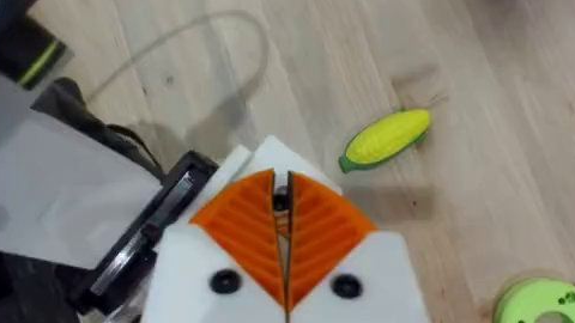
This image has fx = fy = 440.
Looking at the disc at x=549, y=318 and point x=70, y=291, the one further back is the disc at x=549, y=318.
The z-distance from the camera to the vegetable at x=385, y=140 is 15 inches.
The camera is separated from point x=78, y=138 by 7 inches.
The distance of point x=445, y=62 from the disc at x=549, y=318 is about 10 inches.
The depth of point x=538, y=12 is 17 inches.
Measured in 3D, the distance from point x=538, y=12 to the vegetable at x=385, y=140 is 8 inches.
